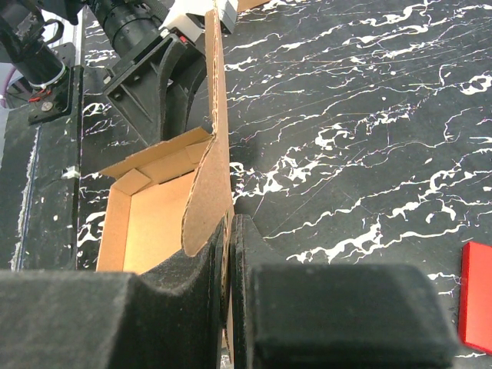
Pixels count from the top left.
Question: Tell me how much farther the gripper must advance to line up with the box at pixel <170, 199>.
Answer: The along-axis distance from the fingertips to the box at pixel <170, 199> works out to 4.9 inches.

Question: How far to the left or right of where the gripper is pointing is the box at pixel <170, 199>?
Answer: To line the gripper up with the box at pixel <170, 199>, it needs to move 3.0 inches to the left.

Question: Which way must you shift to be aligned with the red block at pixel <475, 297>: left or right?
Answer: The lateral correction needed for the red block at pixel <475, 297> is to the right.

